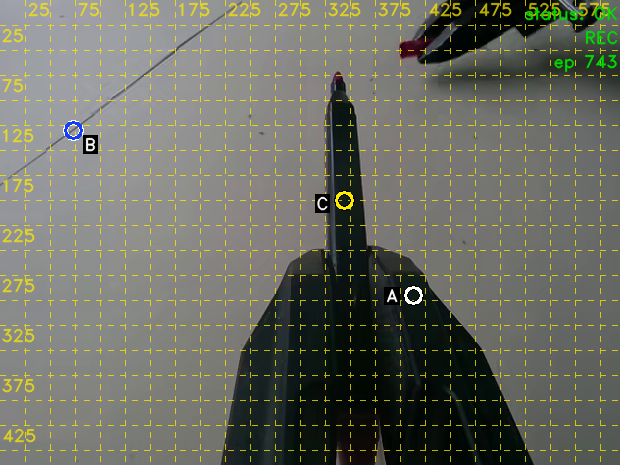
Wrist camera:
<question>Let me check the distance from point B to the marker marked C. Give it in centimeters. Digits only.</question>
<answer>20.9</answer>
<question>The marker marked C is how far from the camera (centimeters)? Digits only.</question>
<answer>9.4</answer>
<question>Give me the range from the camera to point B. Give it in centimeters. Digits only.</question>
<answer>23.3</answer>
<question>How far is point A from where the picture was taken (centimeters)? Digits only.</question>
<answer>6.9</answer>
